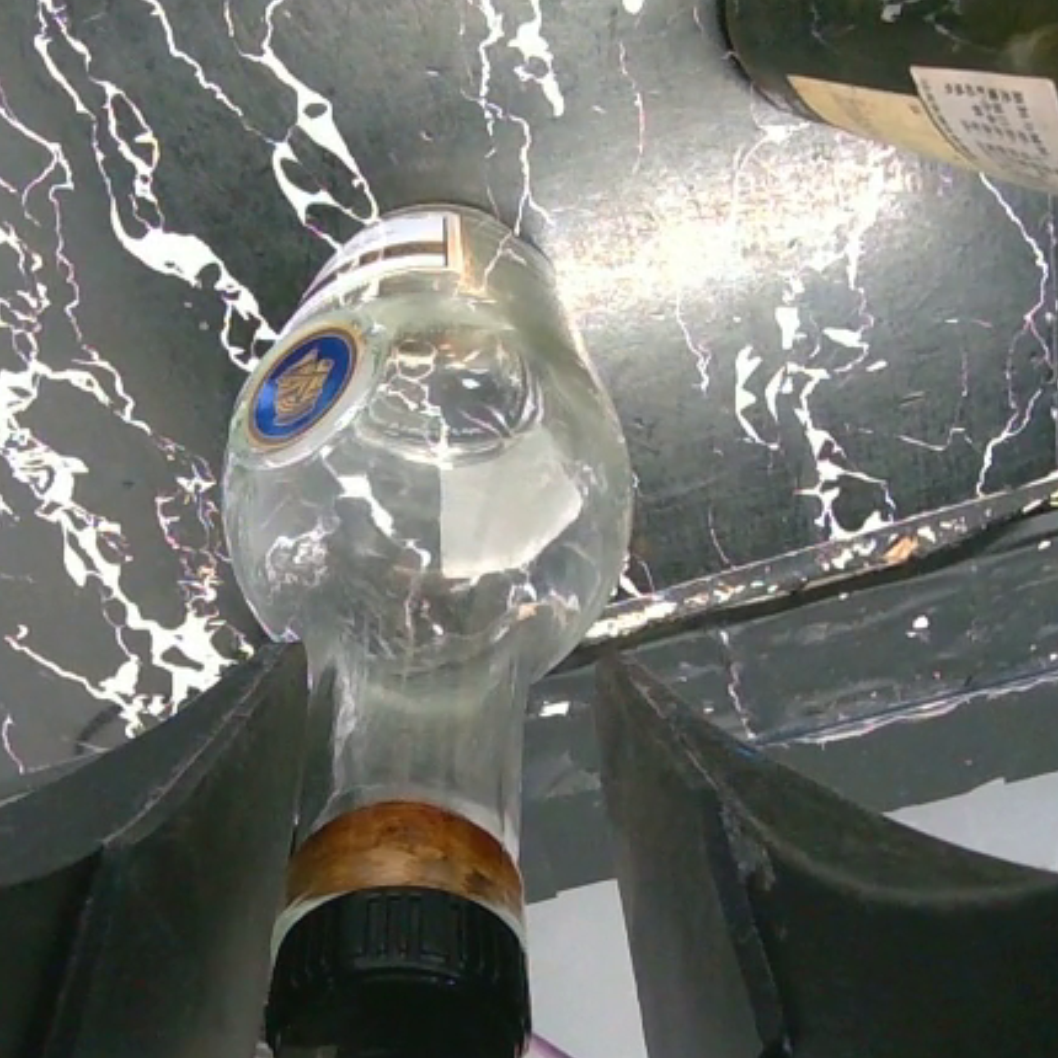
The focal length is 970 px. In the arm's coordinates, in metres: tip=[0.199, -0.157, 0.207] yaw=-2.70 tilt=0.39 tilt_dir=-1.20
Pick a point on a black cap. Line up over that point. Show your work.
Black cap: pixel (399, 982)
Spot straight below the gripper: (447, 611)
Error right in the image ≈ -0.007 m
Error up in the image ≈ -0.012 m
Image right, in the arm's axes = (cos(yaw), sin(yaw)) = (cos(-2.70), sin(-2.70)) = (-0.904, -0.427)
Image up, in the arm's axes = (-sin(yaw), cos(yaw)) = (0.427, -0.904)
Move = error right × image right + error up × image up = -0.007 × (-0.904, -0.427) + (-0.012) × (0.427, -0.904) = (0.001, 0.014) m
Target = tip + move = (0.199, -0.157) + (0.001, 0.014) = (0.200, -0.143) m
Length of the move = √(0.001² + 0.014²) = 0.014 m
Lined up already (within 0.02 m)? 0.014 < 0.02, so yes
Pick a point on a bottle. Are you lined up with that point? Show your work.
Bottle: pixel (426, 483)
Spot straight below the gripper: (447, 611)
Error right in the image ≈ -0.003 m
Error up in the image ≈ 0.017 m
Image right, in the arm's axes = (cos(yaw), sin(yaw)) = (cos(-2.70), sin(-2.70)) = (-0.904, -0.427)
Image up, in the arm's axes = (-sin(yaw), cos(yaw)) = (0.427, -0.904)
Move = error right × image right + error up × image up = -0.003 × (-0.904, -0.427) + 0.017 × (0.427, -0.904) = (0.010, -0.014) m
Target = tip + move = (0.199, -0.157) + (0.010, -0.014) = (0.209, -0.171) m
Length of the move = √(0.010² + (-0.014)²) = 0.017 m
Lined up (within 0.02 m)? 0.017 < 0.02, so yes
